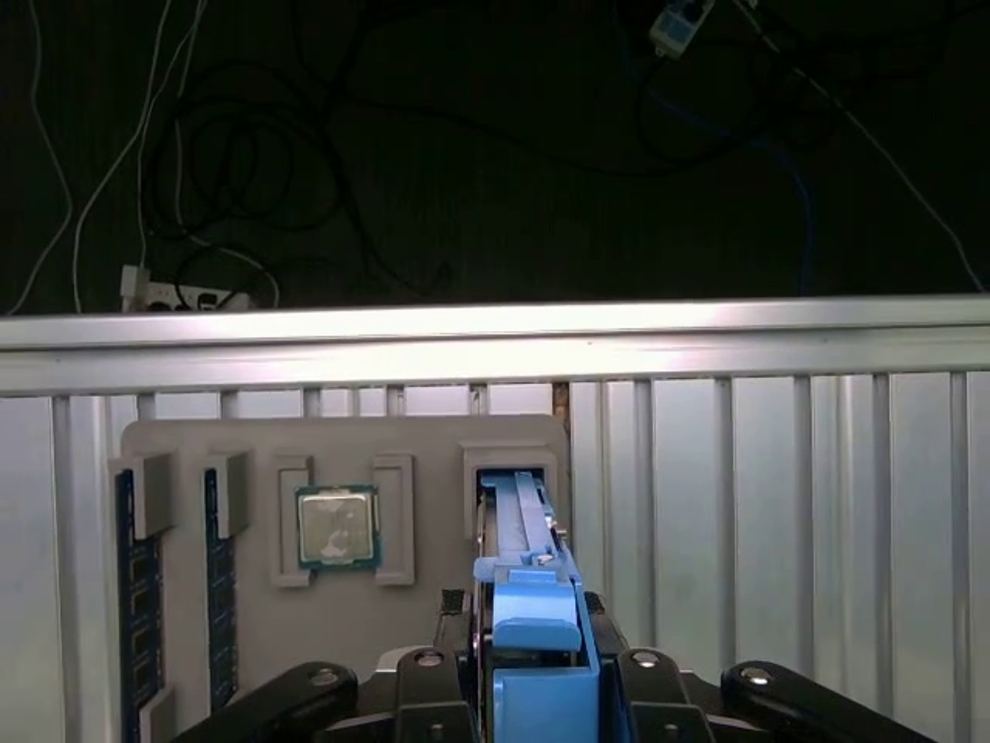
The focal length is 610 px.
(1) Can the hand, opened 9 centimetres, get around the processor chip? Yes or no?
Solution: Yes
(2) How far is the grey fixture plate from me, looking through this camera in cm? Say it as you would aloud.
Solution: Twenty-nine centimetres
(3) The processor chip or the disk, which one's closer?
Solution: The disk
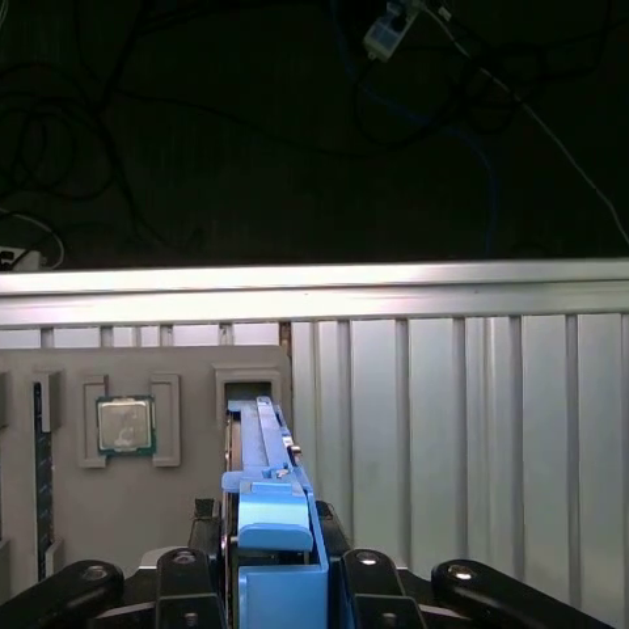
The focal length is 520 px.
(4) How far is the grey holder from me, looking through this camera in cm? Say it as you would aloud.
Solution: Thirty-four centimetres
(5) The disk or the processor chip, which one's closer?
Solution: The disk
